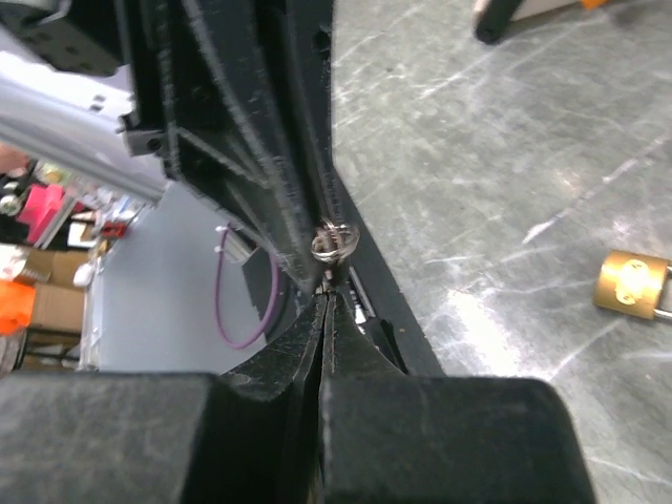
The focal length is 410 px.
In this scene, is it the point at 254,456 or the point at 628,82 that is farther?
the point at 628,82

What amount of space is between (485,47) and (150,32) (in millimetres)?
340

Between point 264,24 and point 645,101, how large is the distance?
0.277m

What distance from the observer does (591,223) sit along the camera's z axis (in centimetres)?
27.6

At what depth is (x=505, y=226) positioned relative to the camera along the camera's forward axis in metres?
0.315

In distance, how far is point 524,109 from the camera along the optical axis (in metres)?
0.337

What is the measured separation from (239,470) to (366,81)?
497 mm

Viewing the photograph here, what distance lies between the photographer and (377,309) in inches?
14.60

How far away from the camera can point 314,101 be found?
0.138 metres

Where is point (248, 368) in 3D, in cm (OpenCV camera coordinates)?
(-1.9, 2.3, 8.1)

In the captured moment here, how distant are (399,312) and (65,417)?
1.089 ft

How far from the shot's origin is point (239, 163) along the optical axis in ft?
0.483

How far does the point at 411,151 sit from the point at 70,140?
57.4 cm

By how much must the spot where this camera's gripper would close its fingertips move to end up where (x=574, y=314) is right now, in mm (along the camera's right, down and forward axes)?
(154, 23, 115)

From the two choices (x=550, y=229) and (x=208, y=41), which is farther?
(x=550, y=229)

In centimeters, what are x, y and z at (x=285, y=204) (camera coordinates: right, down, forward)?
(-1.9, -1.5, 13.7)

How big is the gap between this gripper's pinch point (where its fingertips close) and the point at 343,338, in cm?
5.1

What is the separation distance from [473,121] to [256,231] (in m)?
0.279

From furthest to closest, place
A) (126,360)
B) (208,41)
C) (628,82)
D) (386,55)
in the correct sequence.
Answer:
(126,360) > (386,55) > (628,82) > (208,41)

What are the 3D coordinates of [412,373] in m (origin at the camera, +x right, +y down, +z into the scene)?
(0.055, 0.098, 0.329)

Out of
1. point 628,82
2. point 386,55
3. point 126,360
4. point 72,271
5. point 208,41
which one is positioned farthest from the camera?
point 72,271

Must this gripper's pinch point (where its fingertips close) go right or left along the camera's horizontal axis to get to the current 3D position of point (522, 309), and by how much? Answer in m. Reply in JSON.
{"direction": "right", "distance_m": 0.130}

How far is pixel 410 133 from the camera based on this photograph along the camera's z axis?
0.412 m

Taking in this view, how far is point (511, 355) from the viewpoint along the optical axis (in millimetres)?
281

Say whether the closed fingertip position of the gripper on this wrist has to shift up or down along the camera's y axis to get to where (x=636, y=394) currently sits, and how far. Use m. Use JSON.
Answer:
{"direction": "down", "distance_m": 0.063}

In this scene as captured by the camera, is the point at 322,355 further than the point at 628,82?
No

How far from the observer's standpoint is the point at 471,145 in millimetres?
360
